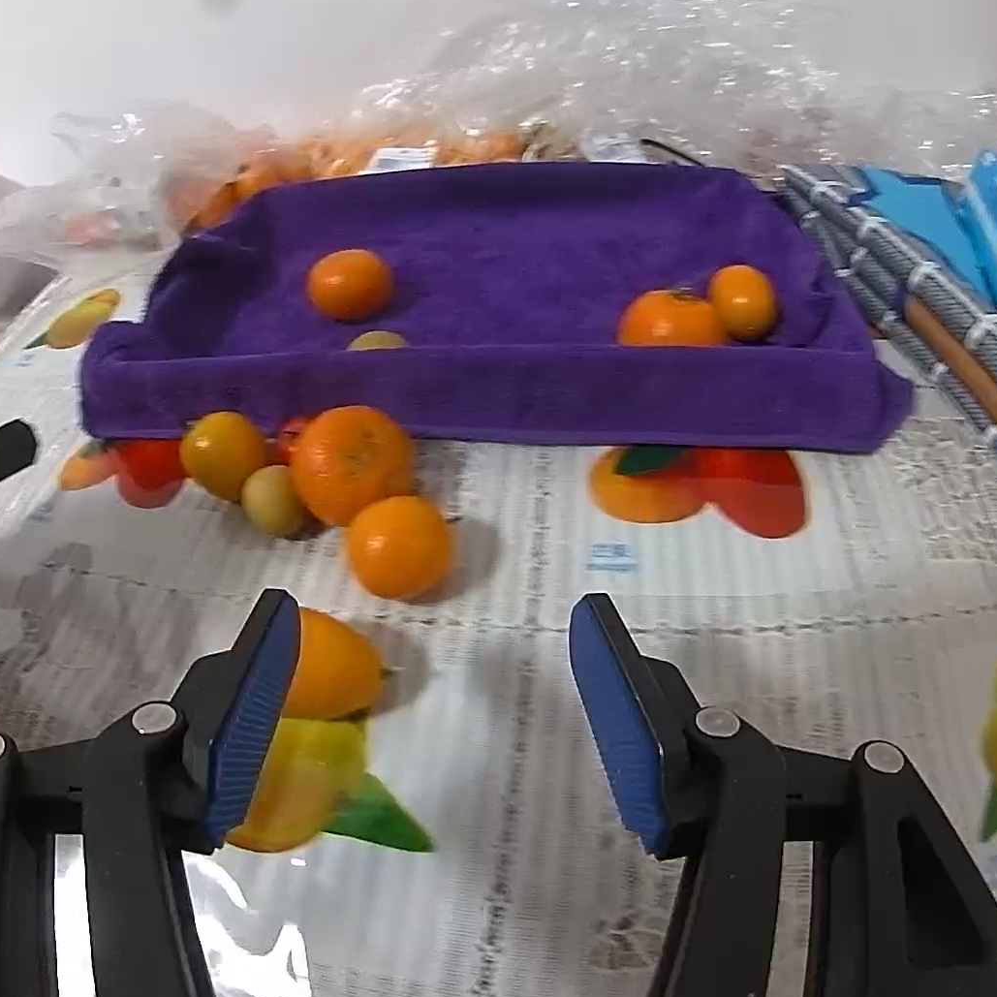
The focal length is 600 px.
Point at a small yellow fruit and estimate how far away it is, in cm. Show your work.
Position in the image: (267, 495)
Edges: (259, 469), (284, 537)
Apparent size = √((284 - 259)² + (537 - 469)²) = 72 px
Real size ≈ 2.5 cm
Depth = focal length × real size / apparent size = 600 × 2.5 / 72 = 20.8 cm
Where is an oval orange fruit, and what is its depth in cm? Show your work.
Position in the image: (354, 451)
Edges: (295, 488), (404, 432)
Apparent size = √((404 - 295)² + (488 - 432)²) = 123 px
Real size ≈ 4.1 cm
Depth = focal length × real size / apparent size = 600 × 4.1 / 123 = 20.0 cm
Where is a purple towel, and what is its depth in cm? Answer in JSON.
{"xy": [515, 267], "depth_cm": 31.2}
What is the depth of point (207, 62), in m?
0.453
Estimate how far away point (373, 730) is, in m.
0.154
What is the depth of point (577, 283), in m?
0.293
